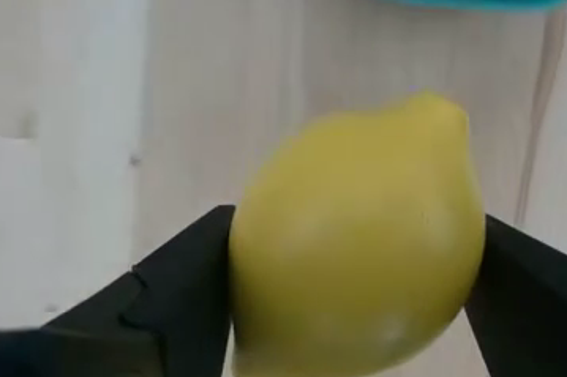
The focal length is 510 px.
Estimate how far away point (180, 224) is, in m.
0.245
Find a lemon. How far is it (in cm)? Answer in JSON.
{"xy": [359, 221], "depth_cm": 7.7}
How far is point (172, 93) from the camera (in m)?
0.237
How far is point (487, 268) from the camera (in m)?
0.090
